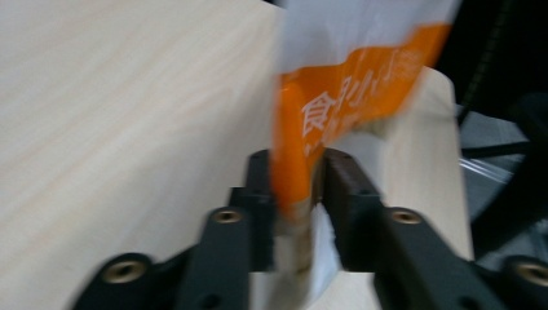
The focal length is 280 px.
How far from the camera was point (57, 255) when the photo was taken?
0.155m

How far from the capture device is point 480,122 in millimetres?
1518

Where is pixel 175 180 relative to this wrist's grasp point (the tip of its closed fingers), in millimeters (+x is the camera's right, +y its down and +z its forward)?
(-80, 10, 86)

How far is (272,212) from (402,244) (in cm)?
3.5

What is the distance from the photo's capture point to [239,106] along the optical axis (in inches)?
10.23

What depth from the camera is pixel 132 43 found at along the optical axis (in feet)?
0.938

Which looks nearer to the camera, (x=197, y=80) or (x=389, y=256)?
(x=389, y=256)

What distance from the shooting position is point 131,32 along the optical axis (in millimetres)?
297

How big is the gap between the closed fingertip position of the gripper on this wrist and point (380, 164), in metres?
0.160

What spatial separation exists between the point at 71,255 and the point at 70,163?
2.60 inches

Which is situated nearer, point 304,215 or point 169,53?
point 304,215

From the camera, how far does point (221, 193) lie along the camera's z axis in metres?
0.200

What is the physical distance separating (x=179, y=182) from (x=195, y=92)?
0.100m

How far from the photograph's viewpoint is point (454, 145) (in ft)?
0.945

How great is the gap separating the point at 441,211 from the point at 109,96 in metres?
0.293

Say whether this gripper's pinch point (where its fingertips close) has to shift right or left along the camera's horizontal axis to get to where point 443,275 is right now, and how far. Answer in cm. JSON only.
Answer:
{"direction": "right", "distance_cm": 2.2}

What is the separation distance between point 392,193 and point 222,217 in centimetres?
19.5

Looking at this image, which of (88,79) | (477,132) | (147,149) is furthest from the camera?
(477,132)

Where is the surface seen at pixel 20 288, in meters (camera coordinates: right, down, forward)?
(-0.130, 0.068, 0.143)

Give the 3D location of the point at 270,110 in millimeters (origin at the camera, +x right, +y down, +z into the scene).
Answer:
(-3, -42, 265)

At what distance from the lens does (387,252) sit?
68mm

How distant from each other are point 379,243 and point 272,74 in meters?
0.255

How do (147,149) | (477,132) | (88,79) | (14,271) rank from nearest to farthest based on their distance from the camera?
(14,271) < (147,149) < (88,79) < (477,132)

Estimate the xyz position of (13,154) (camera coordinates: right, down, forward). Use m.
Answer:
(-0.174, -0.001, 0.186)

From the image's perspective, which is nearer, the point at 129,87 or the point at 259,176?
the point at 259,176

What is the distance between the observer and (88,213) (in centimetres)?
17.2

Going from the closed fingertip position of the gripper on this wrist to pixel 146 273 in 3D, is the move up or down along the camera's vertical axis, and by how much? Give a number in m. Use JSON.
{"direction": "down", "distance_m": 0.017}
